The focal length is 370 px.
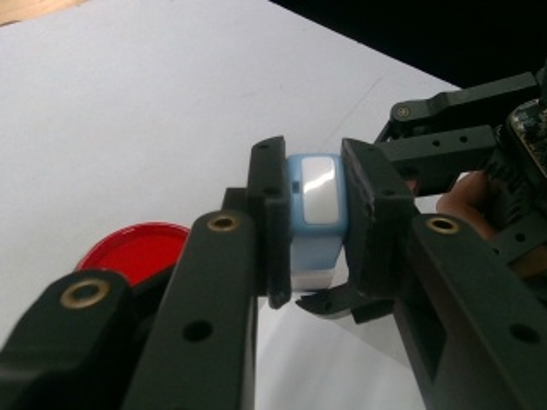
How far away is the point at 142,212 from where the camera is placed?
235 mm

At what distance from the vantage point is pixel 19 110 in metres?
0.273

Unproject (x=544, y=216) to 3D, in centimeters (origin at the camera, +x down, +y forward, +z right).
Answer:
(0.4, 12.5, 9.4)

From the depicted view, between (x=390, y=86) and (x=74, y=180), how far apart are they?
33.0 centimetres

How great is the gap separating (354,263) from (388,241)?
1.2 centimetres

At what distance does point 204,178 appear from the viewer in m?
0.264

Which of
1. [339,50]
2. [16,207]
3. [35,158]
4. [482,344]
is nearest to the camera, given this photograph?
[482,344]

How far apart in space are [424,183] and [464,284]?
0.107m

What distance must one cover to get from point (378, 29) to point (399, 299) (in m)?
0.625

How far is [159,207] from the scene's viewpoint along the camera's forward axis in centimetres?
24.0

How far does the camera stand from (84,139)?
267 mm

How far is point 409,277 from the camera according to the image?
0.269 feet

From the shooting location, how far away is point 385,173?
0.093 m

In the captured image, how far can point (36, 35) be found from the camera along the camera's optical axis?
0.343m

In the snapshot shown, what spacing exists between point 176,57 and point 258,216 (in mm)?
326

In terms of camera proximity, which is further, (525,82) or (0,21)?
(0,21)

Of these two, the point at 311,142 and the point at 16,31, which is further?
the point at 16,31

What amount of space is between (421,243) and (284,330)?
0.475 feet

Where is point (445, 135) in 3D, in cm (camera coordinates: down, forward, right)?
(-2.7, 14.4, 6.8)

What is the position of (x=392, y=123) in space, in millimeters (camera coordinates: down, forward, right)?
(-35, 157, 51)

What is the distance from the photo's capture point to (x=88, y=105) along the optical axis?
29.1 cm

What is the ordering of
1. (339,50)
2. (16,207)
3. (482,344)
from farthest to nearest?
1. (339,50)
2. (16,207)
3. (482,344)
